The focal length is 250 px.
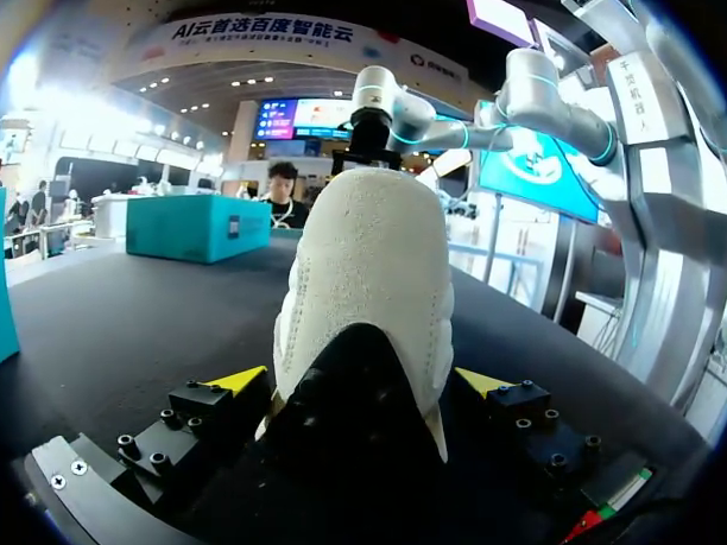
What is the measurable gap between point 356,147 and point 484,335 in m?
0.39

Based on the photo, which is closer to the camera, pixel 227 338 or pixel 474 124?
pixel 227 338

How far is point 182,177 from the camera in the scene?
197.74 inches

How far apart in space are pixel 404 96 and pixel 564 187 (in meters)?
1.55

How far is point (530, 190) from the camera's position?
1.32m

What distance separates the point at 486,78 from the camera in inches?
189.86

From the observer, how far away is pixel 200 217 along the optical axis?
0.41 m

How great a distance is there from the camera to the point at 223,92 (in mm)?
4883

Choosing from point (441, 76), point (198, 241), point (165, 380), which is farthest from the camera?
point (441, 76)

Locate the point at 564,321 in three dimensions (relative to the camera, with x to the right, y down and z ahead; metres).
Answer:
(1.607, 0.380, 1.504)

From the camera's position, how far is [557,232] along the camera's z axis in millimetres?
1527

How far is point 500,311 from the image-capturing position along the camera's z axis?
380mm

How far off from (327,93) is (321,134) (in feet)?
4.91

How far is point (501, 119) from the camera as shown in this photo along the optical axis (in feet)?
1.86

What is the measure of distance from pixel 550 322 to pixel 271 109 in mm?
8058

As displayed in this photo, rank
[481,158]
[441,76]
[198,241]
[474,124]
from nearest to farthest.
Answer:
[198,241] → [474,124] → [481,158] → [441,76]

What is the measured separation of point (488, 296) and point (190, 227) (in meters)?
0.63

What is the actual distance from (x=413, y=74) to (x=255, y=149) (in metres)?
5.20

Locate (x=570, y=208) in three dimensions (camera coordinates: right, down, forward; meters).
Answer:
(1.463, -0.460, 1.285)

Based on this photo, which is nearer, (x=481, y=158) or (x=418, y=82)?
(x=481, y=158)

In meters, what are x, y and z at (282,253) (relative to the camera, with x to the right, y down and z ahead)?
(-0.222, -0.052, 0.663)

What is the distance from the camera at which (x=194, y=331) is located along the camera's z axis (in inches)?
7.45

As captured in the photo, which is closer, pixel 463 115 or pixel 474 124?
pixel 474 124
